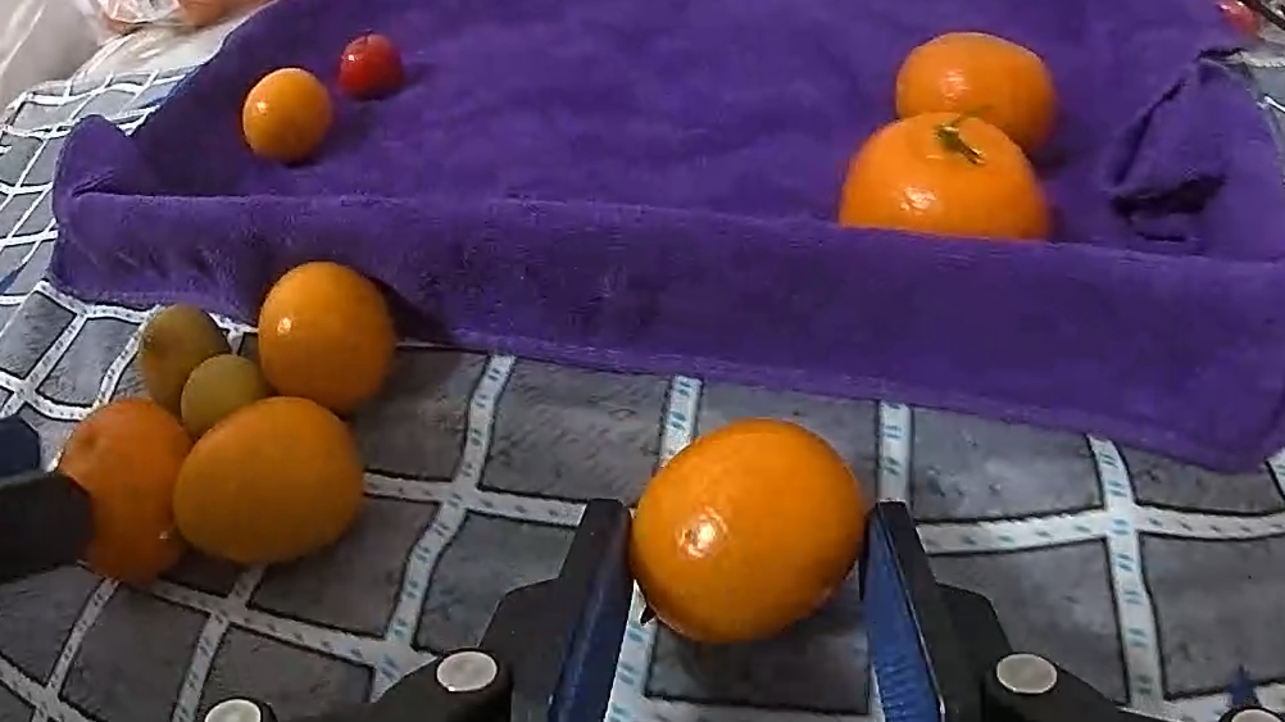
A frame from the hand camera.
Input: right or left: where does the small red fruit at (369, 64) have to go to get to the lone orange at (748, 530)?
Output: Right.
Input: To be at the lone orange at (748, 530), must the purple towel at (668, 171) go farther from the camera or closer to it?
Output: Closer.
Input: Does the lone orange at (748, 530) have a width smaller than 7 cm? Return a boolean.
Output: True
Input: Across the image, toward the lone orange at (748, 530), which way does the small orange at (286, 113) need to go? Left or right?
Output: Right.
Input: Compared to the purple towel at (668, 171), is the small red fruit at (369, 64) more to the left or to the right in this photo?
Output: Left.
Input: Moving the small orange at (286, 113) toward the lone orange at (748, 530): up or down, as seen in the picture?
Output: Down.
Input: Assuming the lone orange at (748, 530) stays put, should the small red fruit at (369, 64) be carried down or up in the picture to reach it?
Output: Down.
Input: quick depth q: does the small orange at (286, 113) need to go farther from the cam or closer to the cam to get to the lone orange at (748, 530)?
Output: Closer.
